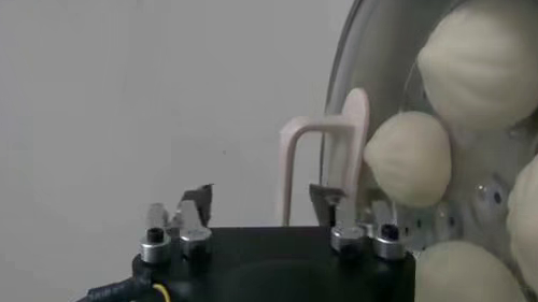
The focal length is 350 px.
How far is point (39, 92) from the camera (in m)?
0.54
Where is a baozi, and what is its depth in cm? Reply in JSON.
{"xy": [485, 47], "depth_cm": 18.1}
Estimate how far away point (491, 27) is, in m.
0.18
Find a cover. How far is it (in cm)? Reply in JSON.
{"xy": [401, 49], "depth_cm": 29.1}
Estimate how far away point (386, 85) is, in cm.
31.2
